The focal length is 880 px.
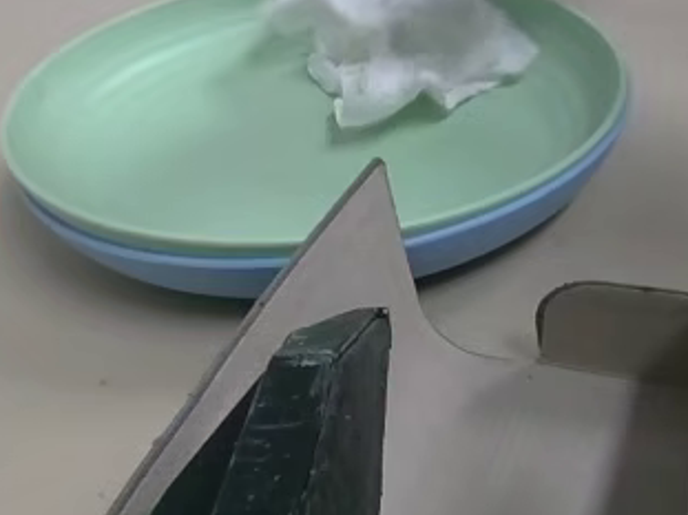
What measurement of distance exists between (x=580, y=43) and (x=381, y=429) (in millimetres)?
219

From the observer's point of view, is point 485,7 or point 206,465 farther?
point 485,7

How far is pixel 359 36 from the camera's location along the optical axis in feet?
0.989

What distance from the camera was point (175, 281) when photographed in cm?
22.8

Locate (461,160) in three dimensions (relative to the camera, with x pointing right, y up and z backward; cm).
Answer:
(3.7, 3.0, -27.1)

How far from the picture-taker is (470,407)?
193 millimetres

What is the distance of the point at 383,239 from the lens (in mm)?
193

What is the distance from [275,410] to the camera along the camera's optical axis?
0.244ft

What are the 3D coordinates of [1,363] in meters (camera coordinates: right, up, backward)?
(-0.085, -0.027, -0.236)

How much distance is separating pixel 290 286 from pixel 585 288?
63mm

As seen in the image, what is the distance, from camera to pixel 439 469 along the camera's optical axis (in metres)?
0.182

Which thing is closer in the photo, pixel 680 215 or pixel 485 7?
pixel 680 215

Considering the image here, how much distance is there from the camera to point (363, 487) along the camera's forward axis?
3.34 inches

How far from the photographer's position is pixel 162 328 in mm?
235

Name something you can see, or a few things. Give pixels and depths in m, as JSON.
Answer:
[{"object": "tissue", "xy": [399, 34], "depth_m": 0.305}]

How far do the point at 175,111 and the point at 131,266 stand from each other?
0.353 feet

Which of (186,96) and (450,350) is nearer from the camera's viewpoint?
(450,350)

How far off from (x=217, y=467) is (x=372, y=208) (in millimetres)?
117
